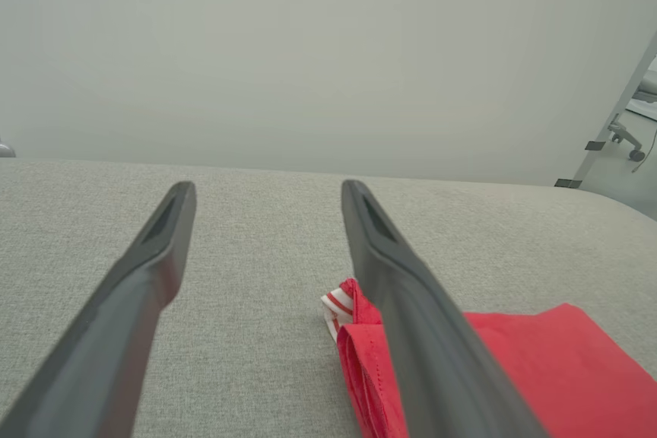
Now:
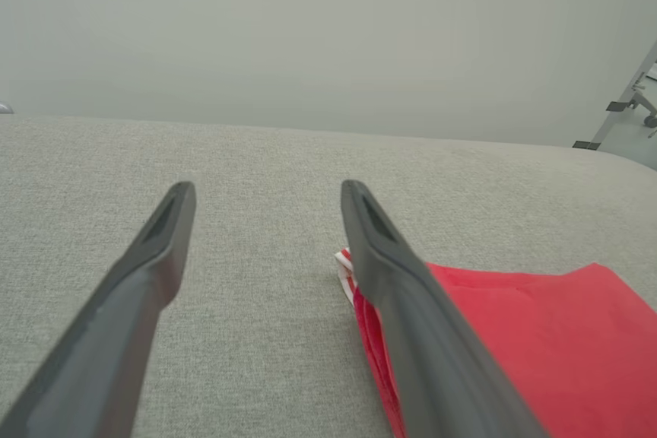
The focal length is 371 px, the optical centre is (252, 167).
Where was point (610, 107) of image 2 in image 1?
[588, 146]
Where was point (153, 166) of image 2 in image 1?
[151, 210]
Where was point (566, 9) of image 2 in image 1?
[540, 56]
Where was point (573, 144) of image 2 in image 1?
[555, 182]
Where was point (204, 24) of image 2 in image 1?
[201, 71]
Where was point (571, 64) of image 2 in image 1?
[548, 106]
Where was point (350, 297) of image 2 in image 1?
[335, 338]
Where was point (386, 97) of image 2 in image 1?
[374, 138]
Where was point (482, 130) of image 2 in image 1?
[467, 169]
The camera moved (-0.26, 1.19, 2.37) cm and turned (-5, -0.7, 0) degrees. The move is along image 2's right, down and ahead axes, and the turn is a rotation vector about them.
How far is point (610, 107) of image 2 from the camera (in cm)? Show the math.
In image 1: (588, 146)
Lens distortion: too large to triangulate
Estimated depth ≈ 71.1 cm
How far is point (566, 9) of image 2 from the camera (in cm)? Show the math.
In image 1: (540, 56)
Lens distortion: too large to triangulate
Estimated depth ≈ 60.4 cm
